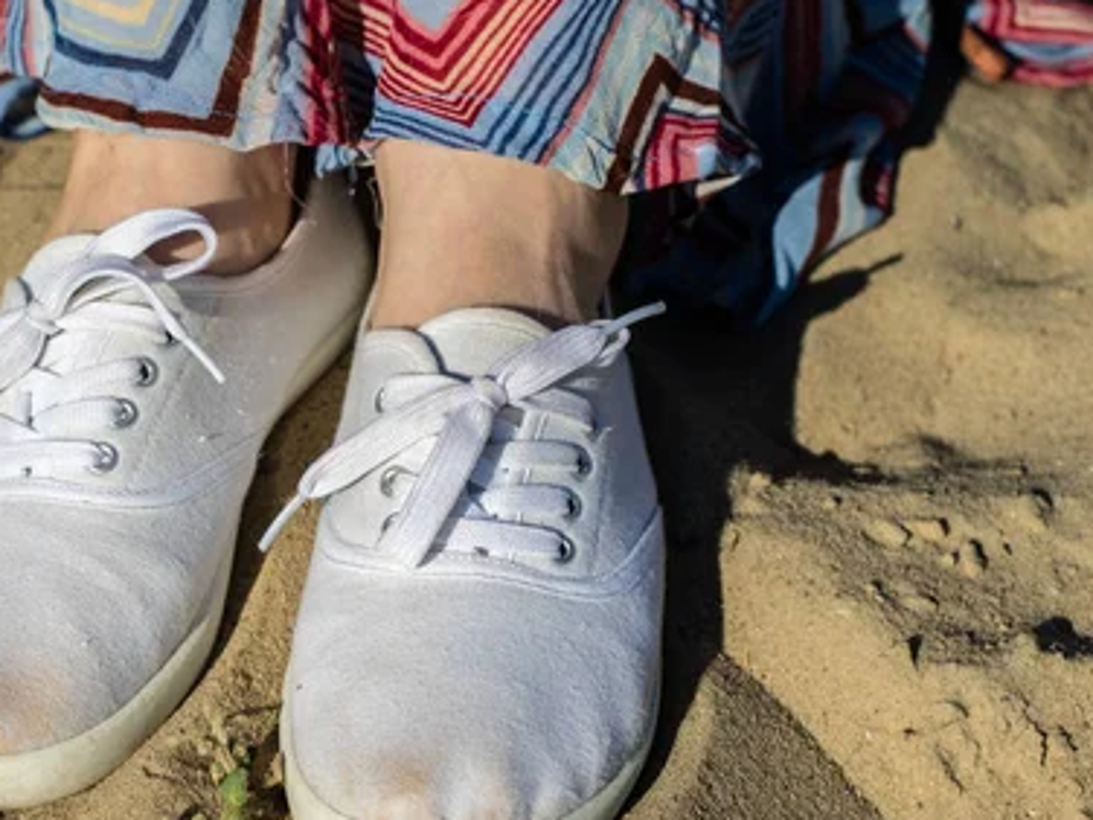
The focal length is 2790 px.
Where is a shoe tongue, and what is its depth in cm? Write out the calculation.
Pixel: (434, 353)
Edges: (350, 385), (530, 318)
Span in the image = sqrt((530 - 350)^2 + (385 - 318)^2) = 192 px
Real span: about 5.2 cm
Distance = focal length * real span / span in the image = 2790 * 5.2 / 192 = 75.6 cm
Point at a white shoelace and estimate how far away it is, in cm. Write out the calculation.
Pixel: (475, 452)
Edges: (260, 548), (661, 309)
Span in the image = sqrt((661 - 260)^2 + (548 - 309)^2) = 467 px
Real span: about 12.3 cm
Distance = focal length * real span / span in the image = 2790 * 12.3 / 467 = 73.5 cm
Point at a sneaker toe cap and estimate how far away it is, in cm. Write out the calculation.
Pixel: (469, 713)
Edges: (289, 725), (655, 702)
Span in the image = sqrt((655 - 289)^2 + (725 - 702)^2) = 367 px
Real span: about 9.3 cm
Distance = focal length * real span / span in the image = 2790 * 9.3 / 367 = 70.7 cm
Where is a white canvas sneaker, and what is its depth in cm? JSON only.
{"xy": [88, 504], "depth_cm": 74.8}
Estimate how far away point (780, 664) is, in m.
0.76
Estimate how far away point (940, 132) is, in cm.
93.2
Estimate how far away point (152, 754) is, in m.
0.74
